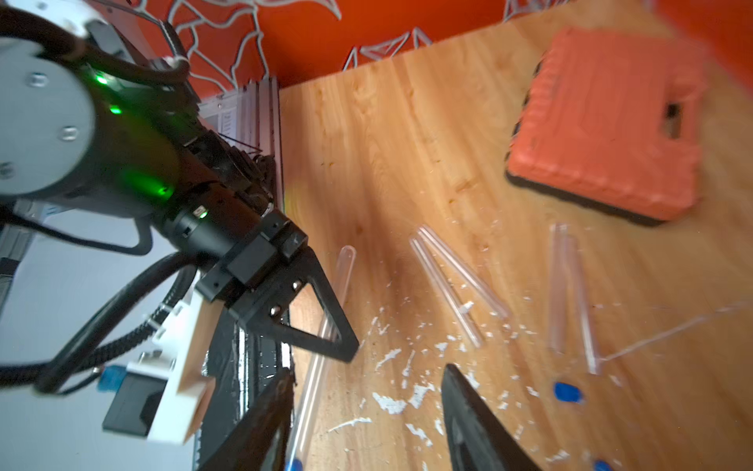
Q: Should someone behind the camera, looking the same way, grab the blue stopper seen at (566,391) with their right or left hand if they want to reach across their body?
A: Left.
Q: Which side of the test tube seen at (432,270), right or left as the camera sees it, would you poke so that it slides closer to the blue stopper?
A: Left.
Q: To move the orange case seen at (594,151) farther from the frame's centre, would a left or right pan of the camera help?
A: Left.
